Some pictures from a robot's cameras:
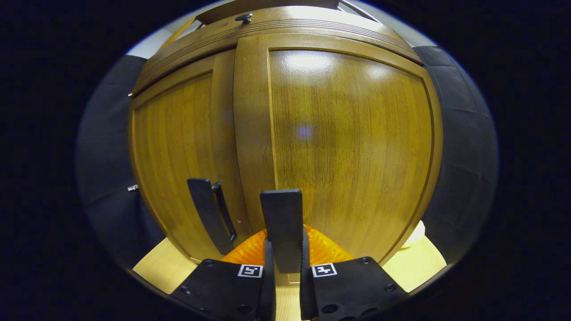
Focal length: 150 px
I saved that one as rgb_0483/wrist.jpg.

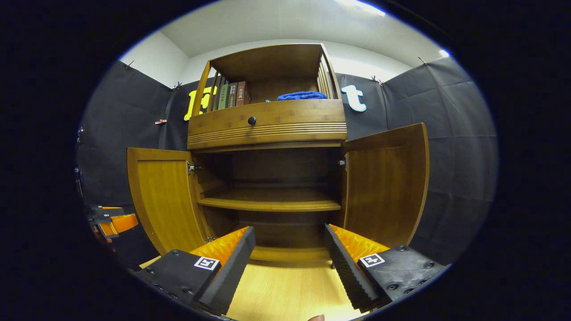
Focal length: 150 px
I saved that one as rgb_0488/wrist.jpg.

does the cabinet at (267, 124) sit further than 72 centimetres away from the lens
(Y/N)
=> N
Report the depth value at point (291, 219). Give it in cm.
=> Looks like 80.9 centimetres.
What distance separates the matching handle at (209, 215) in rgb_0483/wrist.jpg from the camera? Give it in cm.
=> About 11.5 centimetres.
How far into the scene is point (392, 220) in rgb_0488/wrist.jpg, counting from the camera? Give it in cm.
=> It's about 17.7 centimetres away.
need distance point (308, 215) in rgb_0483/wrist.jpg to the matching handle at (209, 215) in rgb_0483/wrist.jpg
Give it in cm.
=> Just about 10.6 centimetres.
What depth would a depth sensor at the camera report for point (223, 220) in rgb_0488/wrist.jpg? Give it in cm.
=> Looks like 62.7 centimetres.
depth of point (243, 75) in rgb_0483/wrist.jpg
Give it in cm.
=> I'd estimate 9.7 centimetres.
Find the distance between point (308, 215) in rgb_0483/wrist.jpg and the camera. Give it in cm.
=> Somewhere near 15.3 centimetres.
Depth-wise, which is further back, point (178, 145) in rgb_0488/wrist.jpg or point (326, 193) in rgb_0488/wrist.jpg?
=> That would be point (178, 145) in rgb_0488/wrist.jpg.
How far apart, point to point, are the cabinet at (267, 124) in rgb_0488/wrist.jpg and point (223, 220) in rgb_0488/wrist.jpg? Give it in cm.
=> 57.6 centimetres or so.
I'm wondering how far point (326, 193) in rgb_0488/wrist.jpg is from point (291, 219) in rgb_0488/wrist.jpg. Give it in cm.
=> Straight line: 34.9 centimetres.
